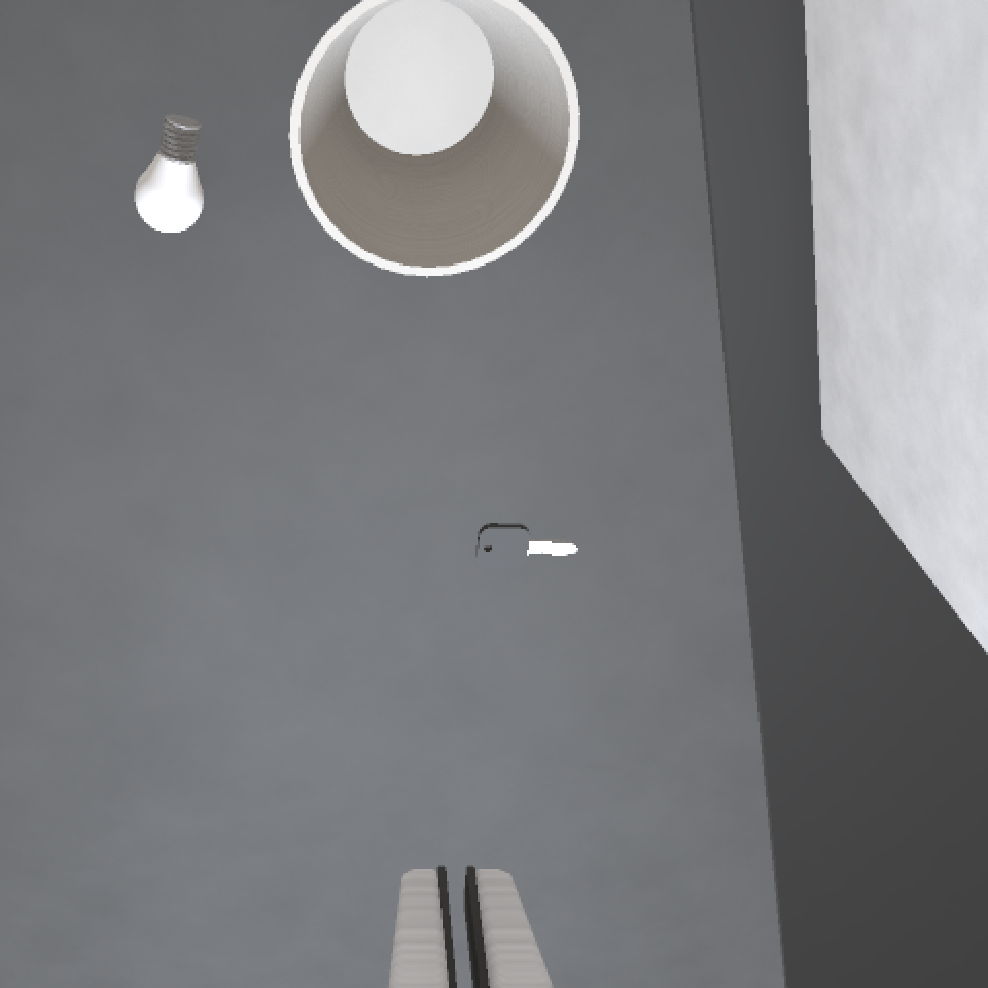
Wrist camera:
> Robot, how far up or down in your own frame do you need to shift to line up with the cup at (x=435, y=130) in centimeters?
1.1 up
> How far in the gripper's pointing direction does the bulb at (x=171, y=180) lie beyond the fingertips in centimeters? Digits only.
32.4
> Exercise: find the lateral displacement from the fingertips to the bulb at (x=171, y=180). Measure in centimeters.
8.0 to the left
